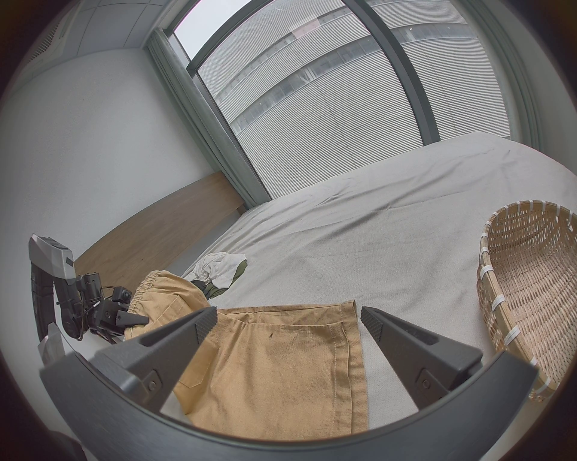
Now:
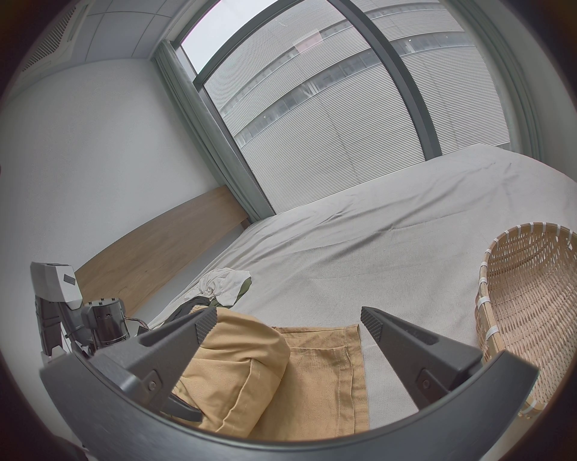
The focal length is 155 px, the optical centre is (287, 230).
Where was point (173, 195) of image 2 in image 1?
[168, 183]
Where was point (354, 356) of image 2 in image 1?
[350, 332]
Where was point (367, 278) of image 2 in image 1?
[363, 255]
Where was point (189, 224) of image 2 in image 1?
[184, 211]
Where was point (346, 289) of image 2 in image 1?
[342, 266]
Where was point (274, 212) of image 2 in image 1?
[270, 198]
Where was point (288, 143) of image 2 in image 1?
[284, 128]
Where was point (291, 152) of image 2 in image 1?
[288, 136]
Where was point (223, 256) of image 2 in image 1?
[219, 241]
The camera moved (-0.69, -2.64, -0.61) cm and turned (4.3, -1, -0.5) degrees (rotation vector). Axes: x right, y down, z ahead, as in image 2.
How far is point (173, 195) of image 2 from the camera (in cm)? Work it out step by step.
In image 1: (168, 183)
Lens distortion: too large to triangulate
Estimated depth ~ 104.0 cm
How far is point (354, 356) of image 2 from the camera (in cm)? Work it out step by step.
In image 1: (350, 332)
Lens distortion: too large to triangulate
Estimated depth ~ 17.3 cm
